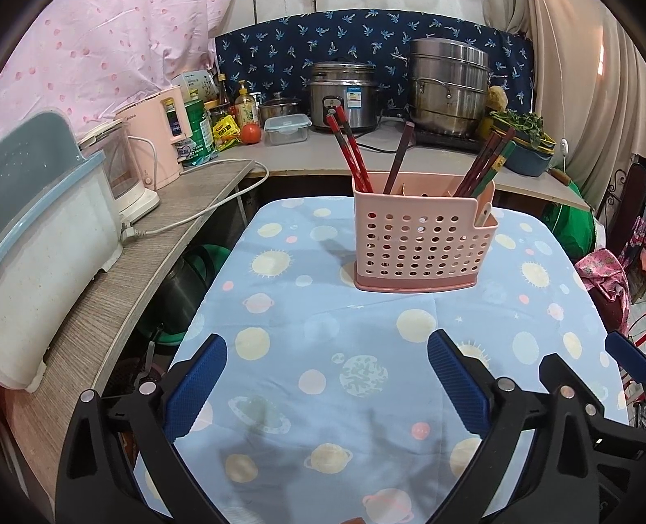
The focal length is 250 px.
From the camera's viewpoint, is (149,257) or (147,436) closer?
(147,436)

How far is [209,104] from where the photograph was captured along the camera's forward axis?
0.795 metres

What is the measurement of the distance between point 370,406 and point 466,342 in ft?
0.454

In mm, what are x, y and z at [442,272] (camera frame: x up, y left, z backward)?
(-14, -156, -304)

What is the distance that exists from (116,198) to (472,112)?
3.155 feet

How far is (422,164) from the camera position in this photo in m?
0.571

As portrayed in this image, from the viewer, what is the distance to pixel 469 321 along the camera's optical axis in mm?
278

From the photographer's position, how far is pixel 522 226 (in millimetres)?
418

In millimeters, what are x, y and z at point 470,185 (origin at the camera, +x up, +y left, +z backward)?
(85, -163, -237)

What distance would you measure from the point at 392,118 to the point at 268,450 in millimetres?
1184

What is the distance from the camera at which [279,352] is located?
279 millimetres

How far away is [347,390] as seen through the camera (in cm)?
23.9

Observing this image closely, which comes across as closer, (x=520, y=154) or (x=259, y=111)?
(x=520, y=154)

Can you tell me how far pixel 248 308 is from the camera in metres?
0.330

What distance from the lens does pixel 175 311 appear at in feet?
1.618

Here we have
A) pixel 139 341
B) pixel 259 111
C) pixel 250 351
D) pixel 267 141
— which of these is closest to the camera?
pixel 250 351

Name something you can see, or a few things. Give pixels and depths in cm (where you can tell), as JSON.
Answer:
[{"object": "pink perforated utensil holder", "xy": [418, 244], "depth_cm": 27.5}, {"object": "kettle", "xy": [132, 175], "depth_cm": 45.5}, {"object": "wooden counter", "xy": [132, 265], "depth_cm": 31.2}, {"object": "steel steamer pot", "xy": [447, 85], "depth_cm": 51.7}, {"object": "white handle", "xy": [483, 212], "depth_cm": 27.9}, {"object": "white-and-blue dish box", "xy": [50, 240]}]

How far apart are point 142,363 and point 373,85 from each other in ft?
3.401
